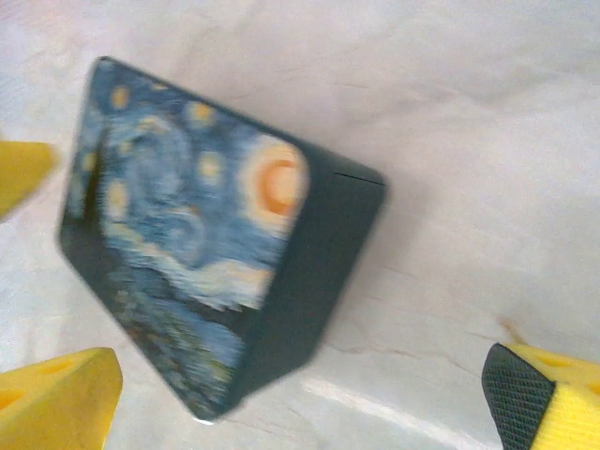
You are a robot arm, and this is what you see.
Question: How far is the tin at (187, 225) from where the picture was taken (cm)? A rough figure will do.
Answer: 16cm.

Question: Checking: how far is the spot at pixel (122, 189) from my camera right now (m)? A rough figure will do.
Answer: 0.19m.

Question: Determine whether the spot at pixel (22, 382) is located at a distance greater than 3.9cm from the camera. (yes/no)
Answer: Yes.

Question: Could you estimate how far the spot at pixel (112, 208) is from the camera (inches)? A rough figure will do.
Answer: 8in.

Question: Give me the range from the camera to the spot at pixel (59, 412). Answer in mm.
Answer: 72mm.

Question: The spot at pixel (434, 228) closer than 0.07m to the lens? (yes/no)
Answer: No.

